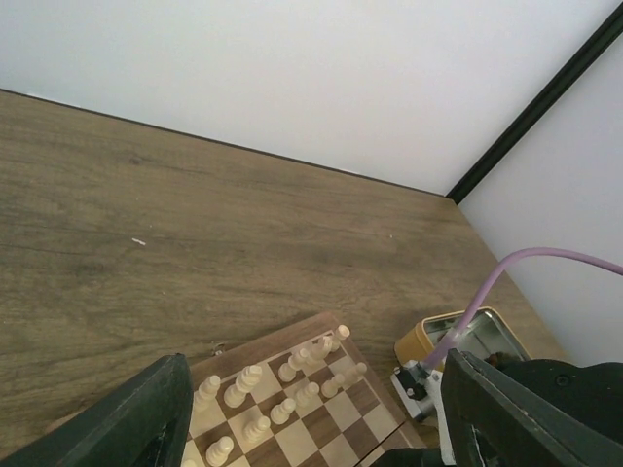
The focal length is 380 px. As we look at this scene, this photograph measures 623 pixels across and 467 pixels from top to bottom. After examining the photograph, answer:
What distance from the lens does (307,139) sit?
28.78 inches

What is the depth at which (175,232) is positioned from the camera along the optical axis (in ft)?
1.513

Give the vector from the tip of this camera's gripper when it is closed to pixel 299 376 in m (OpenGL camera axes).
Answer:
(-0.016, -0.102, -0.280)

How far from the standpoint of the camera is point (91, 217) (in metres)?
0.418

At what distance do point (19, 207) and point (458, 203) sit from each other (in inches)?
36.04

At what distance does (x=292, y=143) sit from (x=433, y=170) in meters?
0.376

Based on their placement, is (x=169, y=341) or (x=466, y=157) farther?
(x=466, y=157)

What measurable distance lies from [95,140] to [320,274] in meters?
0.352

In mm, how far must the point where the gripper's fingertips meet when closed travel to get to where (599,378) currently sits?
139

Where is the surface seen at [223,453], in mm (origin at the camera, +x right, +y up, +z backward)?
(-67, -158, -275)

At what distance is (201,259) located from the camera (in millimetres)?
451

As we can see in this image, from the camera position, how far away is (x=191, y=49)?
1.796 feet

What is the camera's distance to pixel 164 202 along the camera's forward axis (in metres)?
0.484

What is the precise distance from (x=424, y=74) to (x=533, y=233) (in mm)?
422

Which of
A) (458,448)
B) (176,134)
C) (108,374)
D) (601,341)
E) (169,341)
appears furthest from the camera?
(601,341)

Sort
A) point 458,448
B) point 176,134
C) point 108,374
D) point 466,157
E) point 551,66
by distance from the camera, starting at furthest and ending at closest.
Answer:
point 466,157 → point 551,66 → point 176,134 → point 108,374 → point 458,448

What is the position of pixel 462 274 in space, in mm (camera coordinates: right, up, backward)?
(278, -72, -718)

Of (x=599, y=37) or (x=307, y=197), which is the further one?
(x=599, y=37)

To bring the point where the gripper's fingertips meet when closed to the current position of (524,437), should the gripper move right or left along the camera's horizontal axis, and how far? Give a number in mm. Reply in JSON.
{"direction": "right", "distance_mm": 33}

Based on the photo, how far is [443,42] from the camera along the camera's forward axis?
2.181ft

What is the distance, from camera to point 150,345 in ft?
1.152

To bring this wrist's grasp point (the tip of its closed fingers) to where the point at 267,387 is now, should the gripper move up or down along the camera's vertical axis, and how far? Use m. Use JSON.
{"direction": "down", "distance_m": 0.104}

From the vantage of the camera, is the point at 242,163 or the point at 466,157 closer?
the point at 242,163

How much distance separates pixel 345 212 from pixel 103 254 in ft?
1.298

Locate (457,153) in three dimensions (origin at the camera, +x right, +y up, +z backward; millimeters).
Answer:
(333, 197, -893)

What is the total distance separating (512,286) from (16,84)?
0.911 m

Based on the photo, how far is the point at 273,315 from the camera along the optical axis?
44.2 cm
